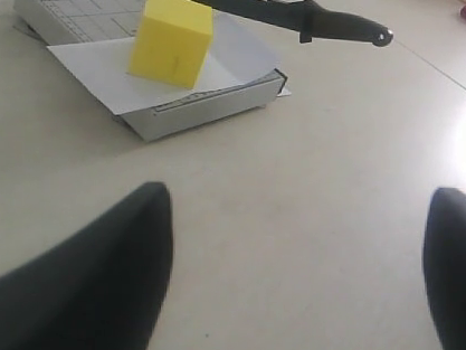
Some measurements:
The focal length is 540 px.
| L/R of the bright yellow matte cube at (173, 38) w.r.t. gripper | left |
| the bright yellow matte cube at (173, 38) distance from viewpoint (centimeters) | 47.0 |
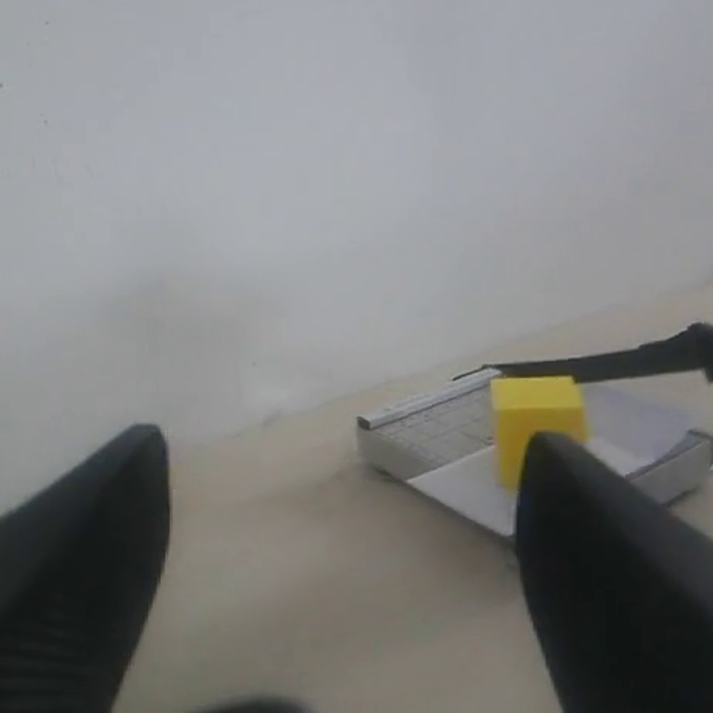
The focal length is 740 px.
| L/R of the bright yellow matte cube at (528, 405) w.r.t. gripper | right |
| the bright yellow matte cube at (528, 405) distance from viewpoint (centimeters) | 52.1 |
